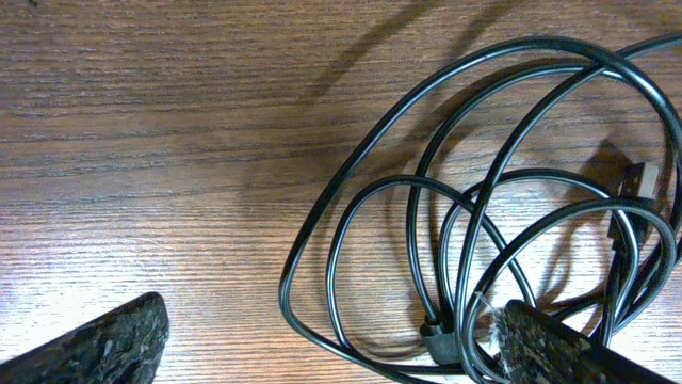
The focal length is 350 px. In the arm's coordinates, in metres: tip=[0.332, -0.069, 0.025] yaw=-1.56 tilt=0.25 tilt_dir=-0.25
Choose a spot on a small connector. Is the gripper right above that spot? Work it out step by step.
Small connector: pixel (637, 187)
Where the gripper would land: (333, 266)
Error right in the image ≈ 0.109 m
Error up in the image ≈ 0.030 m
Image right, in the arm's axes = (cos(yaw), sin(yaw)) = (cos(-1.56), sin(-1.56)) = (0.011, -1.000)
Image up, in the arm's axes = (-sin(yaw), cos(yaw)) = (1.000, 0.011)
Move = error right · image right + error up · image up = 0.109 · (0.011, -1.000) + 0.030 · (1.000, 0.011) = (0.031, -0.109) m
Target = tip + move = (0.332, -0.069) + (0.031, -0.109) = (0.363, -0.178) m
Length of the move = √(0.031² + (-0.109)²) = 0.113 m
Lined up (within 0.02 m)? 0.113 ≥ 0.02, so no
